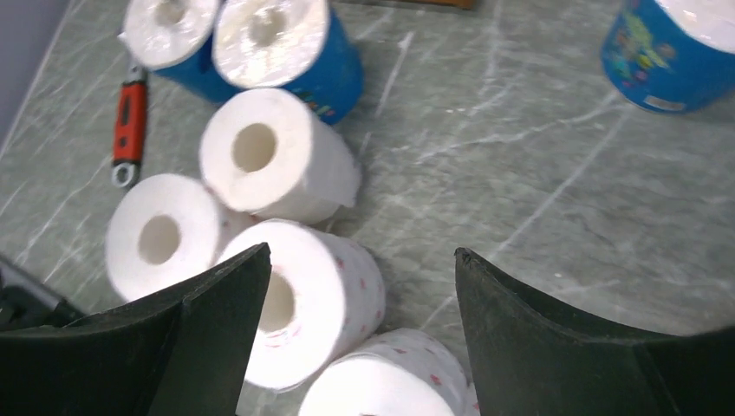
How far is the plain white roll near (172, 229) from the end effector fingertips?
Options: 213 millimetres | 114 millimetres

213 millimetres

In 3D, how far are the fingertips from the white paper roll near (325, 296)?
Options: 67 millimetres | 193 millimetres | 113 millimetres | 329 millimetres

113 millimetres

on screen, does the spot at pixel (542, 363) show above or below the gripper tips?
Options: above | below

below

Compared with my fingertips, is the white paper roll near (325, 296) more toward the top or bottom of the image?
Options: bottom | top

bottom

